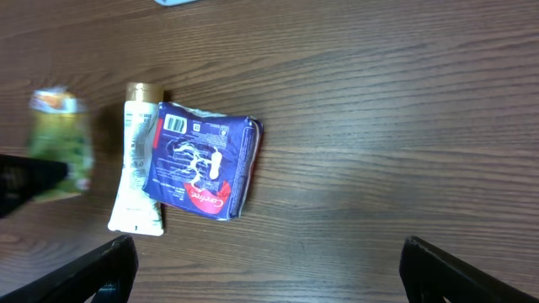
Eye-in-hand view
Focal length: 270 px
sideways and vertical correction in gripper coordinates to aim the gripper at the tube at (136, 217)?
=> The in-plane displacement from the gripper axis to the tube at (136, 217) amounts to 184 millimetres to the left and 172 millimetres down.
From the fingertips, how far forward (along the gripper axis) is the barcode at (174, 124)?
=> Only counting the approach direction, the barcode at (174, 124) is forward of the fingertip plane by 245 millimetres.
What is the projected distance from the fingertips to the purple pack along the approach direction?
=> The remaining forward travel before the fingers are even with the purple pack is 223 millimetres.
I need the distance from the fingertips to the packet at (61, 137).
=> The Euclidean distance from the gripper fingertips to the packet at (61, 137) is 350 millimetres.
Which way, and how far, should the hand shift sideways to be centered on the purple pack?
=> The sideways correction needed to align the end effector with the purple pack is 72 millimetres to the left.
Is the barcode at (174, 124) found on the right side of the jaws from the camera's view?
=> No.
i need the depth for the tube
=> Looking through the camera, the tube is about 379 millimetres away.
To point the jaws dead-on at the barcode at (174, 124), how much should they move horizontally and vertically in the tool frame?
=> Aligning the claw with the barcode at (174, 124) in the end effector's frame takes 115 millimetres to the left and 39 millimetres down.
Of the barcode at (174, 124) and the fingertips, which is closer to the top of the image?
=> The barcode at (174, 124) is nearer the top of the image than the fingertips.
